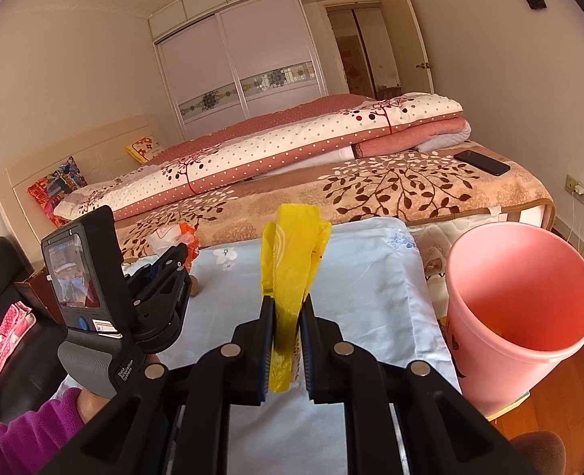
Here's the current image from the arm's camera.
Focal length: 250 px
Prompt: Can you tell how far the yellow plastic bag at <293, 249> is from the camera, in inches? A rough figure will do. Write numbers in words.
Response: Five inches

Prompt: What depth would a depth sensor at the camera report for the surface at <237, 68>, in inches? A rough figure will do. Write numbers in words.
Response: Eighty-six inches

Prompt: What depth would a depth sensor at the camera report for the surface at <345, 117>, in inches? A rough figure will do. Write numbers in words.
Response: Twenty-three inches

Prompt: Work out whether the surface at <144, 352> or the surface at <473, 144> is the more distant one.
Response: The surface at <473, 144>

Prompt: What's the length of the vector from the yellow plastic bag at <293, 249> to the surface at <473, 144>, in inches? A rough figure will do. Write numbers in words.
Response: Thirty-one inches

Prompt: Which is the closer of the two, the surface at <369, 38> or the surface at <235, 148>?
Response: The surface at <235, 148>

Prompt: Could you estimate how far the surface at <327, 127> is from the camera, in inches? A rough figure will do. Write numbers in words.
Response: Twenty-four inches

